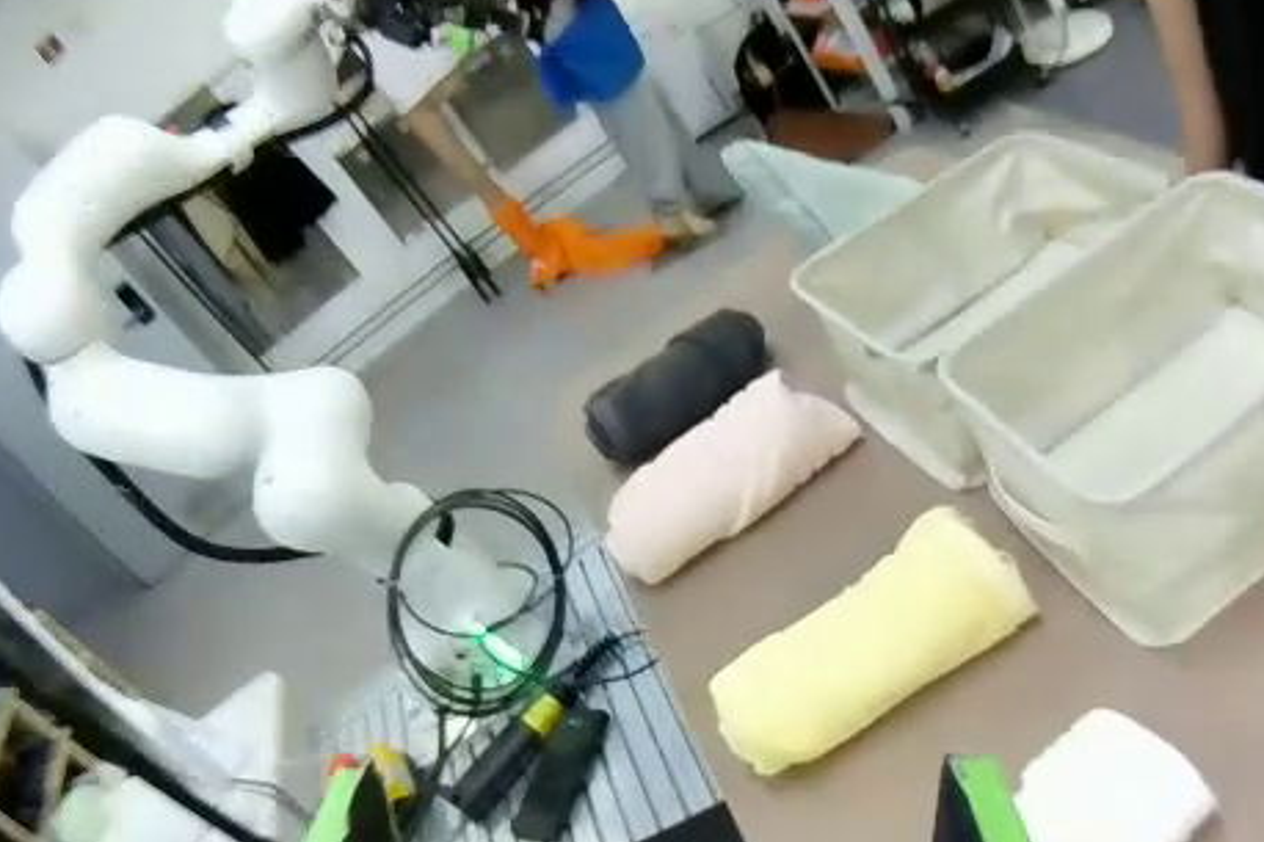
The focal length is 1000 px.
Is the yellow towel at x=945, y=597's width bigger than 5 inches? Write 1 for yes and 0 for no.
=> 0
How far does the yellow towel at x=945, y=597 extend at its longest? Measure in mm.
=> approximately 218 millimetres
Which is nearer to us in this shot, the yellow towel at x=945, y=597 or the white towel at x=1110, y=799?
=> the white towel
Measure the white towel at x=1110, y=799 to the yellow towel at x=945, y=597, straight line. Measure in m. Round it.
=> approximately 0.19 metres
